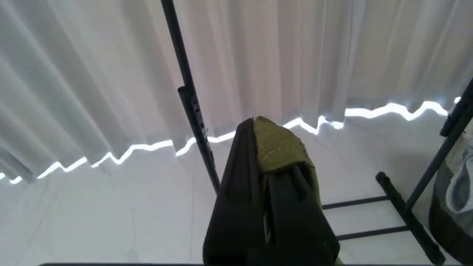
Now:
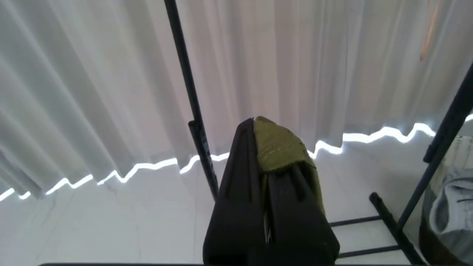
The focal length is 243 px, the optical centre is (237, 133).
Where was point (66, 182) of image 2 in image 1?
[59, 166]
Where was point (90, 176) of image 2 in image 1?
[84, 159]
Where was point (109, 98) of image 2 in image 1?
[98, 75]
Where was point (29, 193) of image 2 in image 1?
[20, 177]
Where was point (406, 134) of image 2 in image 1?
[412, 112]
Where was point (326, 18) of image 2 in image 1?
out of view
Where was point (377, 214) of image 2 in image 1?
[384, 194]
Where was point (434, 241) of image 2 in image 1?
[446, 222]
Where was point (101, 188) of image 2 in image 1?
[95, 170]
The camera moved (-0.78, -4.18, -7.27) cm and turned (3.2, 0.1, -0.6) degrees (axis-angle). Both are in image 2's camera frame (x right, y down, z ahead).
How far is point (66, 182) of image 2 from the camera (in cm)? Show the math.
Same point in image 1: (59, 166)
Lens distortion: small
Without the rotation = (59, 166) rotated by (-3.2, -0.1, 0.6) degrees = (56, 178)
Disparity in x = 56 − 66 = -10 px
Pixels from centre = 56 − 237 = -181 px
Depth = (focal length × move right − pixels from centre × move ahead) ÷ disparity = (243 × (-0.78) − (-181) × (-7.27)) ÷ (-10) = (-189.54 − 1315.87) ÷ (-10) = -1505.41 ÷ (-10) = 150.5 cm
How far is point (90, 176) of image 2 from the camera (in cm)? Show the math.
Same point in image 1: (84, 159)
Lens distortion: small
Without the rotation = (84, 159) rotated by (-3.2, -0.1, 0.6) degrees = (82, 171)
Disparity in x = 82 − 90 = -8 px, too small to triangulate
Estimated depth ≈ 149.1 cm
